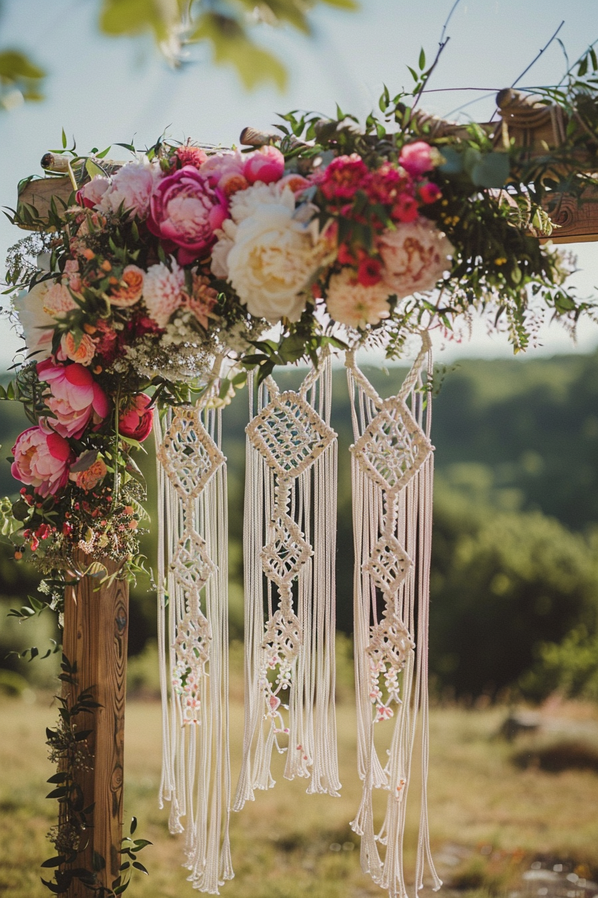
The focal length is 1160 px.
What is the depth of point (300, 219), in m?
1.370
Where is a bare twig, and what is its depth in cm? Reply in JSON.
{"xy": [532, 62], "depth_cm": 143.8}
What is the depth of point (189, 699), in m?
1.691
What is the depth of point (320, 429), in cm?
163.4
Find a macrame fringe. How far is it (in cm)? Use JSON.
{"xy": [290, 584], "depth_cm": 164.4}
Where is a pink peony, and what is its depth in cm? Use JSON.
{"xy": [187, 214], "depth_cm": 144.7}
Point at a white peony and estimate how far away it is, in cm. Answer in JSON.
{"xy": [273, 258], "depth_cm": 134.9}
